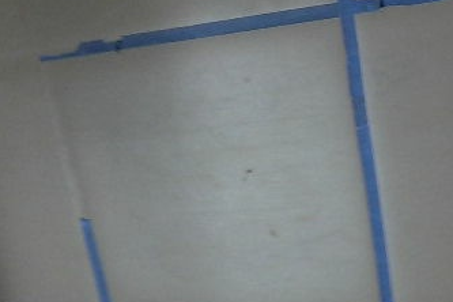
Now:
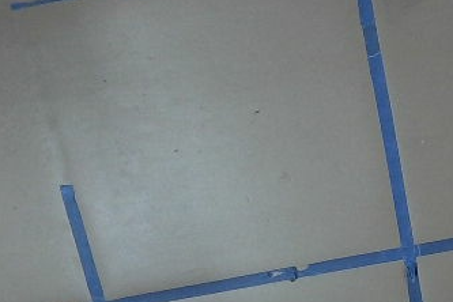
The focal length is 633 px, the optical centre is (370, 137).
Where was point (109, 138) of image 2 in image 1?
[120, 181]
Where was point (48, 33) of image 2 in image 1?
[69, 83]
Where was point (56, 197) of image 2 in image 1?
[77, 228]
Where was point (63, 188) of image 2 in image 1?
[82, 221]
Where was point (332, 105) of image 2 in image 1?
[320, 171]
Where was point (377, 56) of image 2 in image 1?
[365, 128]
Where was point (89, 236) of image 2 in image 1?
[103, 265]
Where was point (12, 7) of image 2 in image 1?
[40, 58]
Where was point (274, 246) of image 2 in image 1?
[262, 297]
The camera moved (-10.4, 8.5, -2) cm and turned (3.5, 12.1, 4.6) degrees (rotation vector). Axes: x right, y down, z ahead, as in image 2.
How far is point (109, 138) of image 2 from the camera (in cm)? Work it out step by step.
In image 1: (120, 181)
Lens distortion: small
Corrected for the turn = (120, 181) rotated by (-3.5, -12.1, -4.6) degrees = (-47, 256)
Disparity in x = -47 - 109 = -156 px
Pixels from centre = -47 - 370 = -417 px
Depth = (focal length * move right - pixels from centre * move ahead) / disparity = (633 * (-10.4) - (-417) * (-2)) / (-156) = (-6583.2 - 834) / (-156) = -7417.2 / (-156) = 47.5 cm
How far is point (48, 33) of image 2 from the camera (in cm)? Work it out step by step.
In image 1: (69, 83)
Lens distortion: small
Corrected for the turn = (69, 83) rotated by (-3.5, -12.1, -4.6) degrees = (-118, 151)
Disparity in x = -118 - 48 = -166 px
Pixels from centre = -118 - 370 = -488 px
Depth = (focal length * move right - pixels from centre * move ahead) / disparity = (633 * (-10.4) - (-488) * (-2)) / (-166) = (-6583.2 - 976) / (-166) = -7559.2 / (-166) = 45.5 cm
